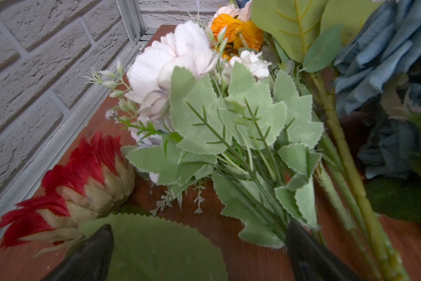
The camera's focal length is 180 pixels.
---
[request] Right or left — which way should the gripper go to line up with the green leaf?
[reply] right
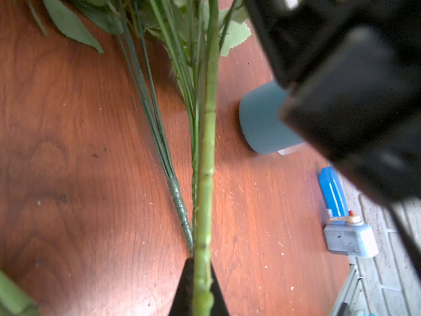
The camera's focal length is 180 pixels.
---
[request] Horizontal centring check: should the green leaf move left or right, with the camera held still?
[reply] right
